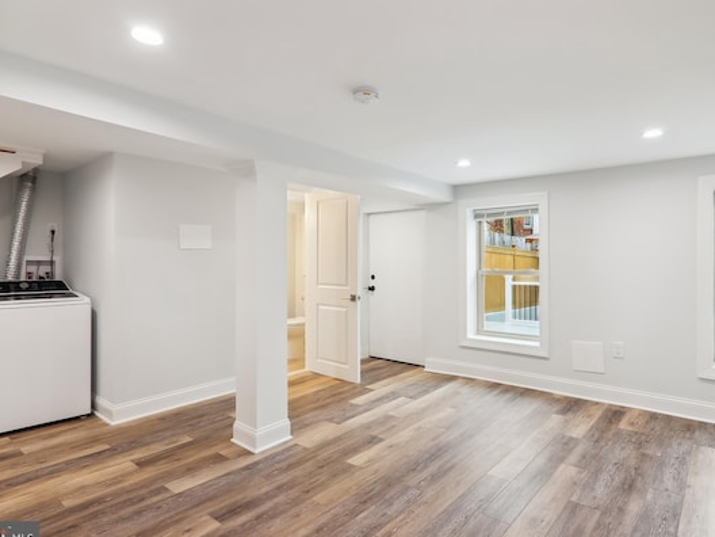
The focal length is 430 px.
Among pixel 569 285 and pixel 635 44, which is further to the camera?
pixel 569 285

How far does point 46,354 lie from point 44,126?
187cm

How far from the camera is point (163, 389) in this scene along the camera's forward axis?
3.79 m

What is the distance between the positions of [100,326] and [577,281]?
4299 mm

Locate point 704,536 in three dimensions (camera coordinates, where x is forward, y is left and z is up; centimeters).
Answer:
(201, -167, -128)

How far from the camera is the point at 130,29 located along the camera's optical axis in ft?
5.75

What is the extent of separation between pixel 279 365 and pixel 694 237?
357cm

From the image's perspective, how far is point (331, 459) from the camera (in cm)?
289

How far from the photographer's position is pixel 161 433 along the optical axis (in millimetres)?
3325

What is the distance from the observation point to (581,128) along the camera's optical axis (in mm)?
2837

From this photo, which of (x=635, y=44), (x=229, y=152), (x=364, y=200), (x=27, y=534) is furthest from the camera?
(x=364, y=200)

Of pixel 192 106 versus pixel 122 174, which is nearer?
pixel 192 106

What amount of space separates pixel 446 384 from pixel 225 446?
2409 millimetres

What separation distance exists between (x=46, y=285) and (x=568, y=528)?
4260 mm

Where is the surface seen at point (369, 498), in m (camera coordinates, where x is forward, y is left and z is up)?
(2.41, -0.07, -1.27)

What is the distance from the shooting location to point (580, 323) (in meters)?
4.14

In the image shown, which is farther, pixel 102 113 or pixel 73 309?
pixel 73 309

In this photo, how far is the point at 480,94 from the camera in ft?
7.60

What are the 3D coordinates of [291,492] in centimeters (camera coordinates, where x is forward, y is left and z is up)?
(248, 36, -126)

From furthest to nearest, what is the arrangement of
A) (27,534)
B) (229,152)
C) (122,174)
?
(122,174) > (229,152) > (27,534)

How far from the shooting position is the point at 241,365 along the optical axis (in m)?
3.19

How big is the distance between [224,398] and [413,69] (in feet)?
11.1

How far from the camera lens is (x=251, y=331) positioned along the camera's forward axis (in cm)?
310
